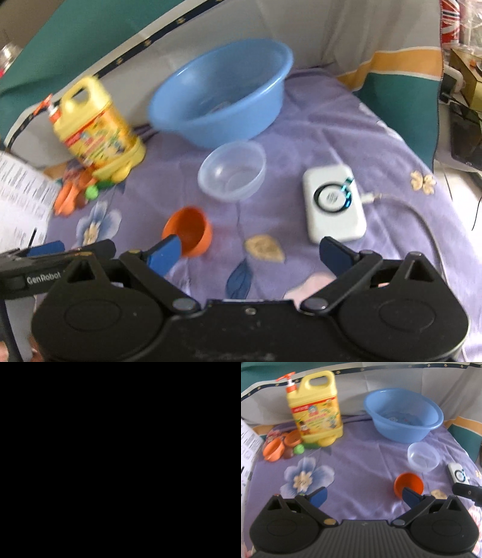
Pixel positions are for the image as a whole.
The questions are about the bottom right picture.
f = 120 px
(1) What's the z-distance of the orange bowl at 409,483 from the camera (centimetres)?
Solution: About 25.4 cm.
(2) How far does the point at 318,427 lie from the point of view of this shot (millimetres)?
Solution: About 340 mm.
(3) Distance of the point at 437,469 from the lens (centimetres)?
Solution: About 28.2 cm.
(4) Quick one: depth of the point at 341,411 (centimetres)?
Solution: About 43.1 cm.
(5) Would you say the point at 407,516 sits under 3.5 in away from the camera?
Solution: Yep.
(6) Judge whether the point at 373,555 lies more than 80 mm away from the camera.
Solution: Nope.
